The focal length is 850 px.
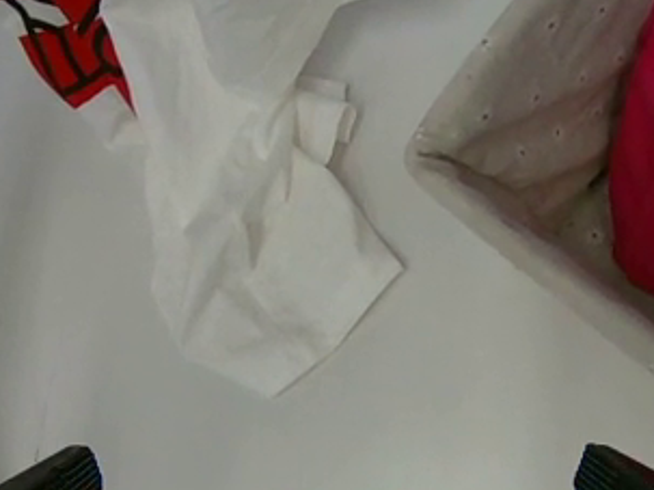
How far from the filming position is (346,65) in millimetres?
617

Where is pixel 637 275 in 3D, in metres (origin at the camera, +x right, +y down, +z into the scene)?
(0.168, 0.016, 0.455)

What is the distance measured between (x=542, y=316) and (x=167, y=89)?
0.300m

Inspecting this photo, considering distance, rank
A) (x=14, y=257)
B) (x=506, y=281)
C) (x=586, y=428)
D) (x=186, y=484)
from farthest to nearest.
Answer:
(x=14, y=257)
(x=186, y=484)
(x=506, y=281)
(x=586, y=428)

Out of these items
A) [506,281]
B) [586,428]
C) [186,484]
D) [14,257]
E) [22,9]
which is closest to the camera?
[586,428]

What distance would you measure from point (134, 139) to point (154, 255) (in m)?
0.101

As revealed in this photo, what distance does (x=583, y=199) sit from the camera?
1.594 feet

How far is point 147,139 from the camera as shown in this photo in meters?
0.611

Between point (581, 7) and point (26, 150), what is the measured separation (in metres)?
0.540

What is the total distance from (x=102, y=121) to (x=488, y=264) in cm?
33.5

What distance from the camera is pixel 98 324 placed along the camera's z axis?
0.671 metres

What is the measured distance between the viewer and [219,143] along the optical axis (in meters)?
0.612

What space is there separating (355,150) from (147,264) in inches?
7.43

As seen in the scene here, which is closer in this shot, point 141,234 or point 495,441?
point 495,441

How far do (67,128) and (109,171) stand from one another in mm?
70

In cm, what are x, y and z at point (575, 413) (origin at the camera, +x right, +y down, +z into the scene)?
(14.3, 9.7, 47.6)

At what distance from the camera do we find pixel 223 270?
0.575 meters

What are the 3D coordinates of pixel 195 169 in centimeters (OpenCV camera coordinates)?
(-9.3, -5.2, 61.3)

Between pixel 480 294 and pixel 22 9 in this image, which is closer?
pixel 480 294

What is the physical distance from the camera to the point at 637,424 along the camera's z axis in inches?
18.04

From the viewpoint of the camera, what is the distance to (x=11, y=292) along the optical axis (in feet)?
2.391

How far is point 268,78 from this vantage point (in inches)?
22.92

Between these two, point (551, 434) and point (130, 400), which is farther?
point (130, 400)
